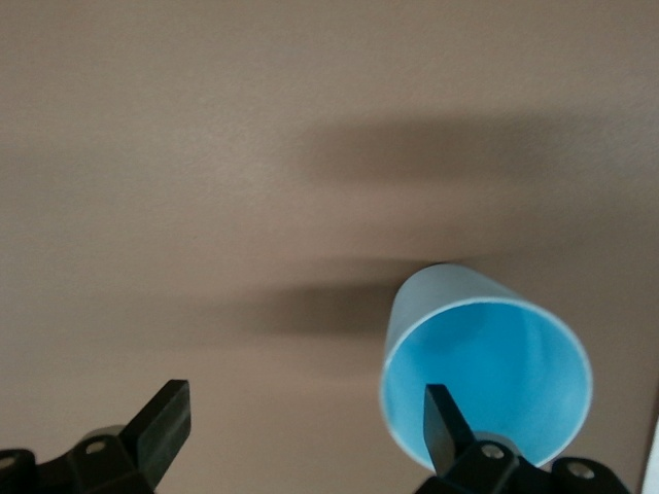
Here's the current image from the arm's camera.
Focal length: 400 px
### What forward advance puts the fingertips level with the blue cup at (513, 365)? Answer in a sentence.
The approach depth from the fingertips to the blue cup at (513, 365) is about 0.032 meters.

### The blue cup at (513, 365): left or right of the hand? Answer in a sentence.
The blue cup at (513, 365) lies to the gripper's right.

